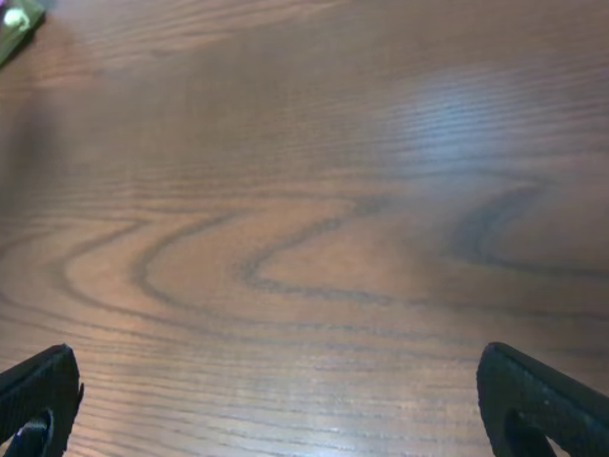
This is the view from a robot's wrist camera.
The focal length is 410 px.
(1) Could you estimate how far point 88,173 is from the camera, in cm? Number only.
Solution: 37.7
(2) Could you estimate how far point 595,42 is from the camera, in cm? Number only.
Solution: 25.2
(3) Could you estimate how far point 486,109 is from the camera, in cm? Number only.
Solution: 26.1
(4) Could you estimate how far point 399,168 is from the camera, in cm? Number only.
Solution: 26.8
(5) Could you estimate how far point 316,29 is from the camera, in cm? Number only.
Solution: 33.5
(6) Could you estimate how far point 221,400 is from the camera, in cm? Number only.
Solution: 25.6
